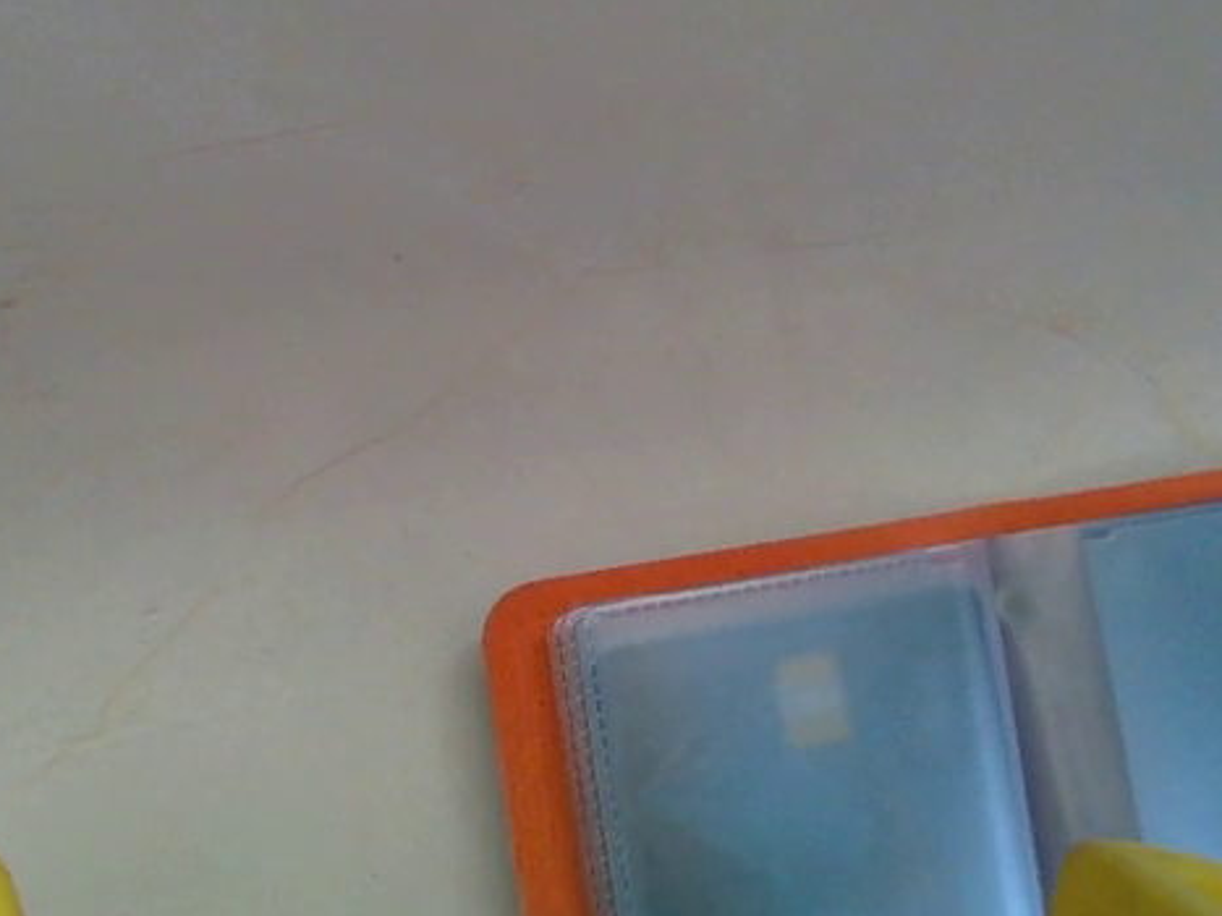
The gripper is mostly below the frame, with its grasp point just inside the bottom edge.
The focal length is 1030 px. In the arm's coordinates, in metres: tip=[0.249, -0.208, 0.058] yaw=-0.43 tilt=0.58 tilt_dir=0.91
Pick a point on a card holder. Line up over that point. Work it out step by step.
Card holder: pixel (802, 859)
Spot straight below the gripper: (482, 818)
Gap right in the picture ≈ 0.041 m
Gap up in the picture ≈ -0.005 m
Picture right, in the arm's axes = (cos(yaw), sin(yaw)) = (cos(-0.43), sin(-0.43)) = (0.909, -0.417)
Picture up, in the arm's axes = (-sin(yaw), cos(yaw)) = (0.417, 0.909)
Move = gap right * picture right + gap up * picture up = 0.041 * (0.909, -0.417) + (-0.005) * (0.417, 0.909) = (0.035, -0.022) m
Target = tip + move = (0.249, -0.208) + (0.035, -0.022) = (0.284, -0.230) m
Length of the move = sqrt(0.035^2 + (-0.022)^2) = 0.041 m
Lined up to begin with (within 0.02 m)? 0.041 >= 0.02, so no
